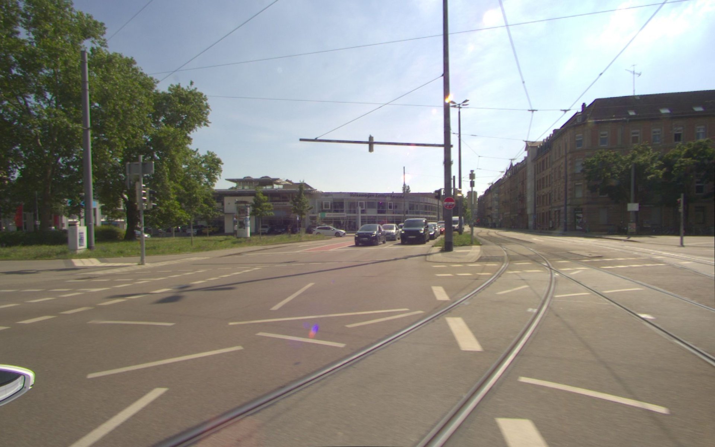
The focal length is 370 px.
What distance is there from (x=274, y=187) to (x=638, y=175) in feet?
189

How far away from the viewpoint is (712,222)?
49683 mm

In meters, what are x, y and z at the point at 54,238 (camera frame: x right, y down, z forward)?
(-24.78, 0.66, 29.89)

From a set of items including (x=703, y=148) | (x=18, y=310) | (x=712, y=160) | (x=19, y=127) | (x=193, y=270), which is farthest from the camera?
(x=712, y=160)

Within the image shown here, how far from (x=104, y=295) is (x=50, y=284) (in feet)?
12.3

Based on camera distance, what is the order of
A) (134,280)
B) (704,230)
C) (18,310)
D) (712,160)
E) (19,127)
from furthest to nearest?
(704,230) > (712,160) > (19,127) > (134,280) > (18,310)

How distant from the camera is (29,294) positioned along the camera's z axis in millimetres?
8292

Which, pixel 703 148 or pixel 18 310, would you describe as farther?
pixel 703 148

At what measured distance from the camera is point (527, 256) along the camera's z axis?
16.7 metres

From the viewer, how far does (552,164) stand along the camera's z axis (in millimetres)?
64968

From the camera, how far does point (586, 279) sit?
390 inches

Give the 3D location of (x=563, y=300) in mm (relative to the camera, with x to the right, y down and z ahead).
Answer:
(4062, 1329, 7236)

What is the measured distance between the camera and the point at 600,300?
24.0 feet

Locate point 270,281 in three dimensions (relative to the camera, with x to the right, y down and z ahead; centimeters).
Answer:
(-232, 132, 977)

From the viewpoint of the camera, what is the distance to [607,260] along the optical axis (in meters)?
14.8

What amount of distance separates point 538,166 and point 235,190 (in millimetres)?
59810

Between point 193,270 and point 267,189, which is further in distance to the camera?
point 267,189

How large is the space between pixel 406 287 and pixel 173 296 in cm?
517

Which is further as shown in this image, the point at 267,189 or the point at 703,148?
the point at 267,189

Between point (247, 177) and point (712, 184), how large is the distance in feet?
244

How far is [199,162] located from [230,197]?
83.5ft

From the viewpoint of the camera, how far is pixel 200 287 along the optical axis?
891 cm

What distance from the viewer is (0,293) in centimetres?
861
